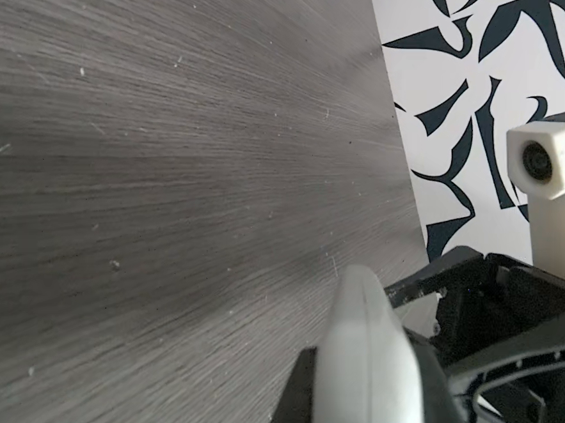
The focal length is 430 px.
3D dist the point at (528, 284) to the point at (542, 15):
24.7 inches
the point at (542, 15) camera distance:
24.6 inches
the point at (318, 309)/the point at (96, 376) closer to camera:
The point at (96, 376)
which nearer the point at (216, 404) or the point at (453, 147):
The point at (216, 404)
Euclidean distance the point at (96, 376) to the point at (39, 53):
4.2 inches
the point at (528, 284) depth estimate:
8.1 inches
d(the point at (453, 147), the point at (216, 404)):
24.5 inches
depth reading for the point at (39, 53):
6.5 inches
